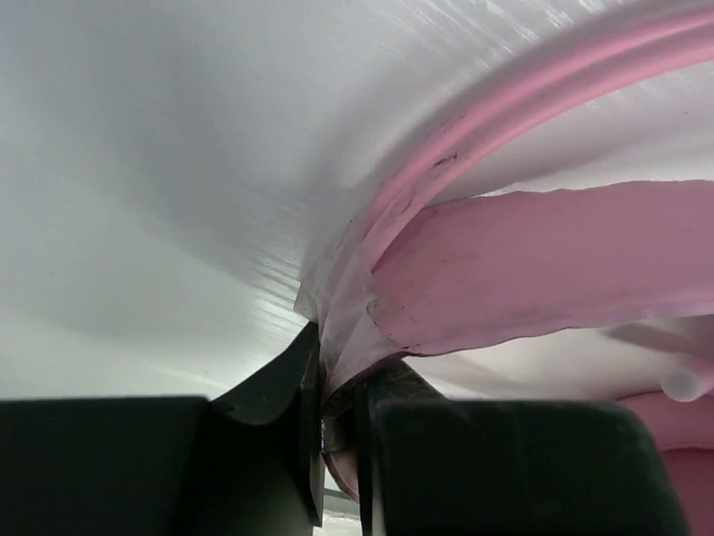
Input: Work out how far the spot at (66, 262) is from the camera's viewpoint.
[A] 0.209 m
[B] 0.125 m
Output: B
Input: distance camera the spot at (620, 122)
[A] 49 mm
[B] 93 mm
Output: B
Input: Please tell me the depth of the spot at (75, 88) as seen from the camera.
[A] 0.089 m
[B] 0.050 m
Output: A
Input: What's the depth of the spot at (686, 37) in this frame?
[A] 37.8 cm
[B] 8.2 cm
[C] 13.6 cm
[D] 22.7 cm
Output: B
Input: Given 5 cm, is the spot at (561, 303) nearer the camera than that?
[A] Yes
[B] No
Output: B
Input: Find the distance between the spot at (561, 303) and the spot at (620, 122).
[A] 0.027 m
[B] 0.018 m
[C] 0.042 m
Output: C
